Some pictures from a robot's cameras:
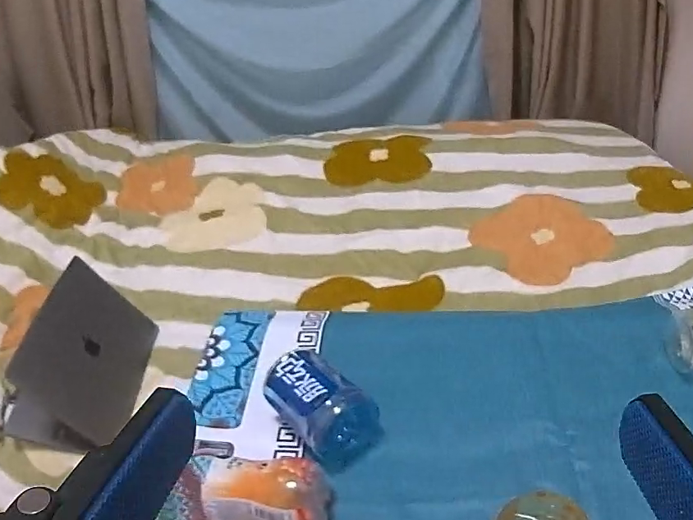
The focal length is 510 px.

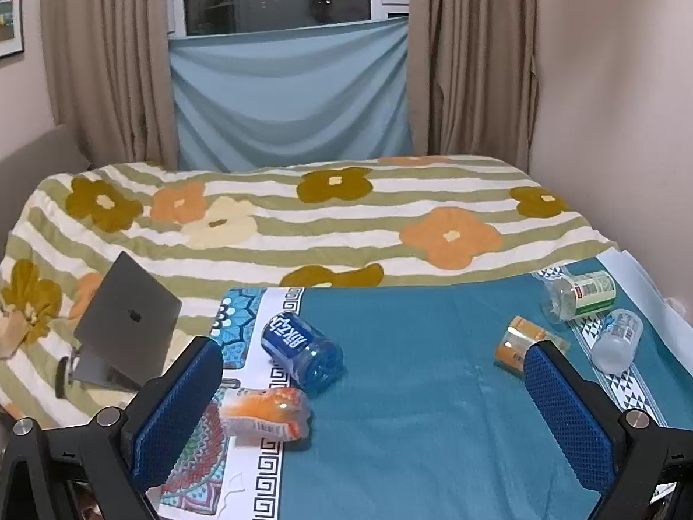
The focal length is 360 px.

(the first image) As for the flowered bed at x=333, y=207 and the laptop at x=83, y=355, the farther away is the flowered bed.
